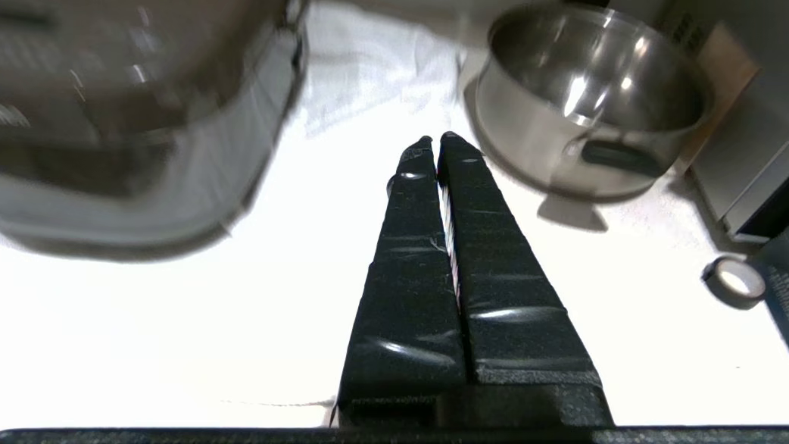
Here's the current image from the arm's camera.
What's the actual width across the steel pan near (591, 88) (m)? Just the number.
0.20
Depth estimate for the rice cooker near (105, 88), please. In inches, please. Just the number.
11
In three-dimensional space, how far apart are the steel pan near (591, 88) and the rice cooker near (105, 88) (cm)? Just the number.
53
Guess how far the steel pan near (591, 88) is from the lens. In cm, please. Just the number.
61
